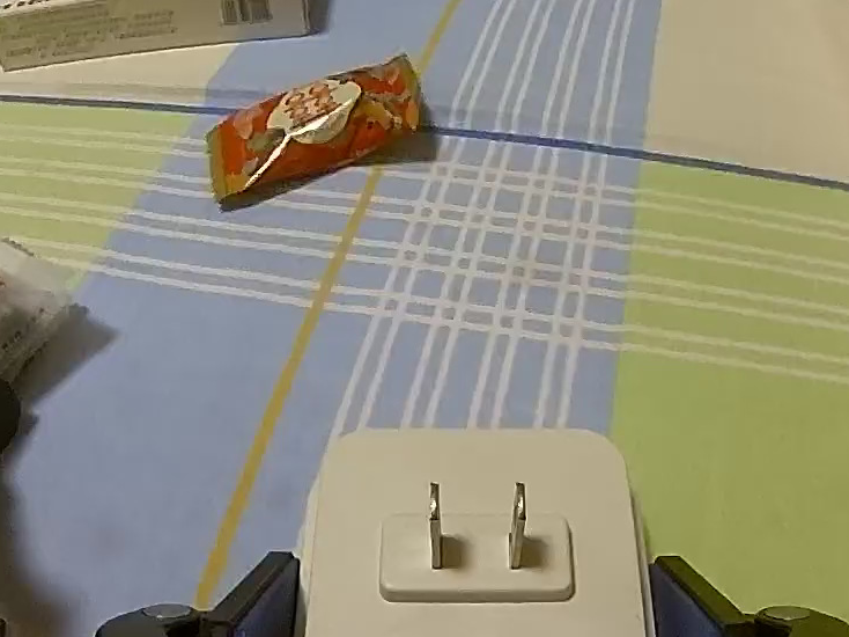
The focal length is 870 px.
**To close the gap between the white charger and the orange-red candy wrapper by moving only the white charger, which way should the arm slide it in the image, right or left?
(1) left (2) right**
(1) left

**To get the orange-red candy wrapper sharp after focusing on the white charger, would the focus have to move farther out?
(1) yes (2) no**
(1) yes

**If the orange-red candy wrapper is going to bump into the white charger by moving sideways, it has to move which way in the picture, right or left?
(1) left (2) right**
(2) right

